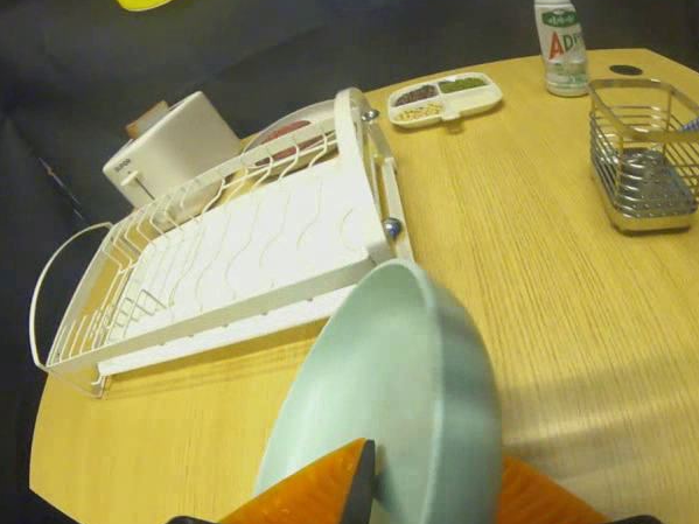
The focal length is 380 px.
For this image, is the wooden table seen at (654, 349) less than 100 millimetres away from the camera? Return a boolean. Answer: false
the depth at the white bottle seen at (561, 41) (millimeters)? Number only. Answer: 333
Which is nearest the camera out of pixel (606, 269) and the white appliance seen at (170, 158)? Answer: pixel (606, 269)
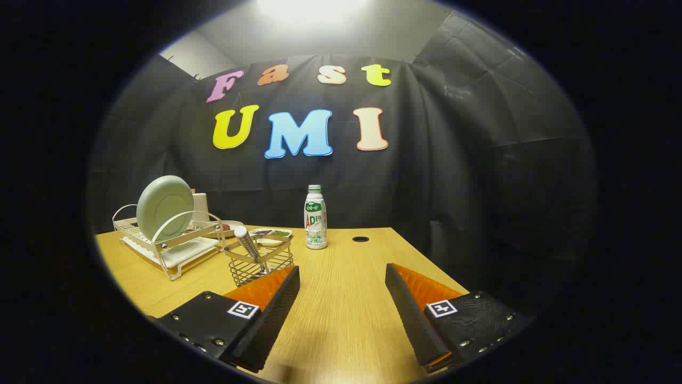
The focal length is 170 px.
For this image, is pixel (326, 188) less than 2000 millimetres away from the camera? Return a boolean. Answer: true
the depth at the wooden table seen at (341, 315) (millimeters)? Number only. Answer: 178
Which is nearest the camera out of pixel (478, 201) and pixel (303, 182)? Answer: pixel (478, 201)
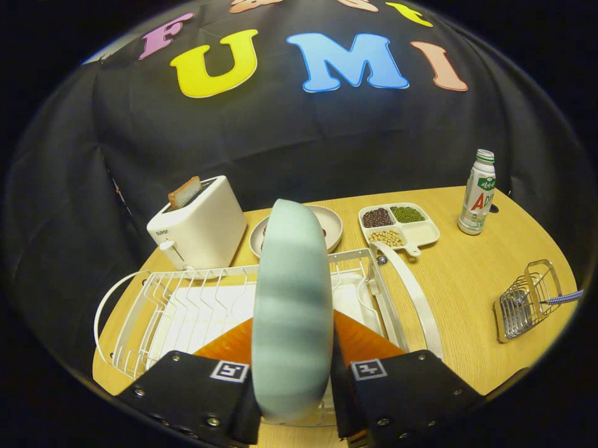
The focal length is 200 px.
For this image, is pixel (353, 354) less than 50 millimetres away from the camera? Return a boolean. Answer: false
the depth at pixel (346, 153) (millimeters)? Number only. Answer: 610
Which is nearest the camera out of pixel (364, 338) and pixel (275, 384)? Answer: pixel (275, 384)
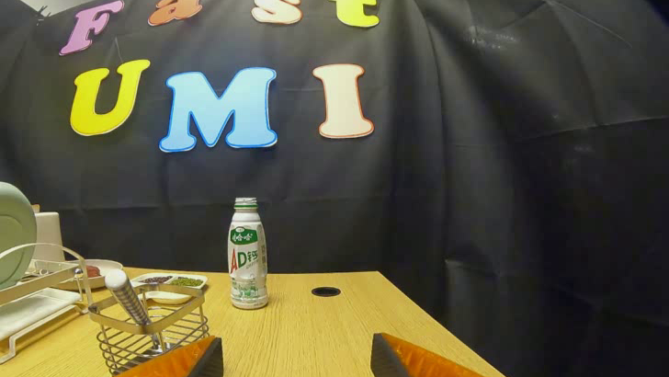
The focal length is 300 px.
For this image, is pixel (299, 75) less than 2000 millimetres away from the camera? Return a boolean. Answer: true
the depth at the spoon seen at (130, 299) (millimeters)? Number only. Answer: 163
